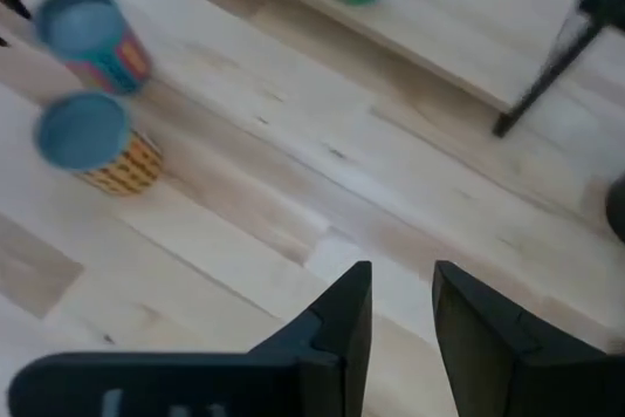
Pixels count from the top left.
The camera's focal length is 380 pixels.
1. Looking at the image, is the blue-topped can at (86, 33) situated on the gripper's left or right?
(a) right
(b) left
b
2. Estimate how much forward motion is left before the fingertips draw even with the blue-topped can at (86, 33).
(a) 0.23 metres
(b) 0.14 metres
a
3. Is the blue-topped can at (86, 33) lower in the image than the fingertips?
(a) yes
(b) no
b
